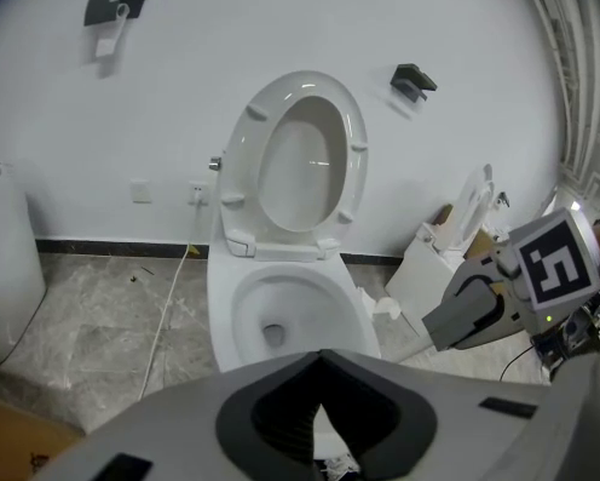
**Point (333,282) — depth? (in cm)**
46.9 cm.

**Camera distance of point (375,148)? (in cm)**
The camera is 76.5 cm from point (375,148).

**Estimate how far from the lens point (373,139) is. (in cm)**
About 73.8 cm from the camera.

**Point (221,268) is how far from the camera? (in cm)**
That's 39.3 cm.

